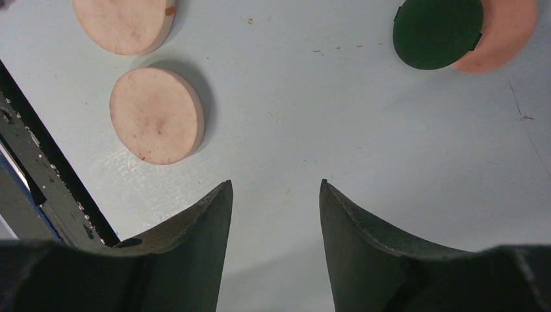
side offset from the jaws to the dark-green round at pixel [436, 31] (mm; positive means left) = -103
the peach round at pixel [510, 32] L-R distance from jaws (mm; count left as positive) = -147
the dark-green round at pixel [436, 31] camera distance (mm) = 176
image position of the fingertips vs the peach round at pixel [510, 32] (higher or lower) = lower
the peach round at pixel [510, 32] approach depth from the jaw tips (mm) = 88
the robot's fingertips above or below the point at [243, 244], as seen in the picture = above
